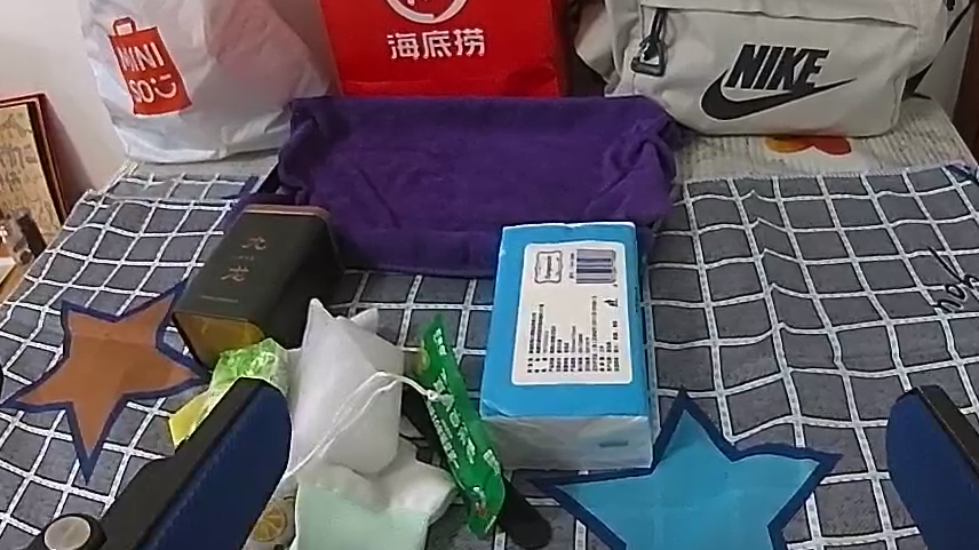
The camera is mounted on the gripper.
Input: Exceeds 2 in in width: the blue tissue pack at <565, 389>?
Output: yes
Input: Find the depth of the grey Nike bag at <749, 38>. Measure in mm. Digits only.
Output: 606
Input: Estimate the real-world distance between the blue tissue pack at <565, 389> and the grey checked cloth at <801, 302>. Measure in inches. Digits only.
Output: 7.7
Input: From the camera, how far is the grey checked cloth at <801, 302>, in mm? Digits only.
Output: 469
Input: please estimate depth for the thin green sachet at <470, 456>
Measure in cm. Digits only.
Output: 34.7
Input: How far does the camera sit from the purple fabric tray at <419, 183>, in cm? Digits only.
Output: 60.7
